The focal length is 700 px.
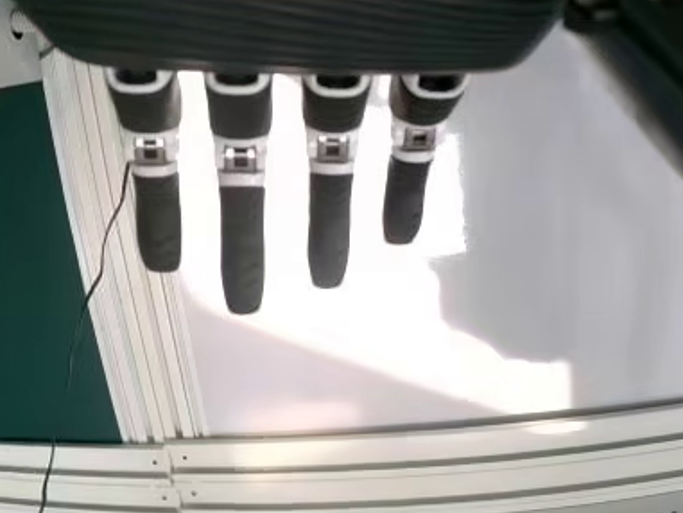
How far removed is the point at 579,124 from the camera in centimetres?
63.6

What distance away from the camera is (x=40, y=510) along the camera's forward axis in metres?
0.789

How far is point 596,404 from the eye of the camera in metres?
0.734

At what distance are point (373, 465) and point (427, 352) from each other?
0.490 feet

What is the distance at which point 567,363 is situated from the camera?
2.356 ft

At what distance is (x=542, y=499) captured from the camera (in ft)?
2.500

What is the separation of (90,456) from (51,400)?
0.269ft

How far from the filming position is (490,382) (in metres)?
0.728

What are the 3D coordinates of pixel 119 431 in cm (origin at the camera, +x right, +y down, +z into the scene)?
(-25.3, 20.4, 76.5)

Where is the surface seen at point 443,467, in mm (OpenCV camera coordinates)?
(114, 234, 753)

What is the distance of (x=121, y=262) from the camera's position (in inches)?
27.46

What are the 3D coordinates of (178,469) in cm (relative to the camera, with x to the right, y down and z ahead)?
(-18.5, 24.7, 77.2)

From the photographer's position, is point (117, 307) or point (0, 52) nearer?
point (0, 52)

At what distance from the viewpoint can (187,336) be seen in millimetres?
722

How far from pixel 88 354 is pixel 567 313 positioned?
0.512m

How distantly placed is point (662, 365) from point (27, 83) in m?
0.727

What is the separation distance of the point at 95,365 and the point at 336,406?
26.7 centimetres

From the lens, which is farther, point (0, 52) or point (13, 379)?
point (13, 379)

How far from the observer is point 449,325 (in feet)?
2.321

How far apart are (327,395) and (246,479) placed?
0.145 m
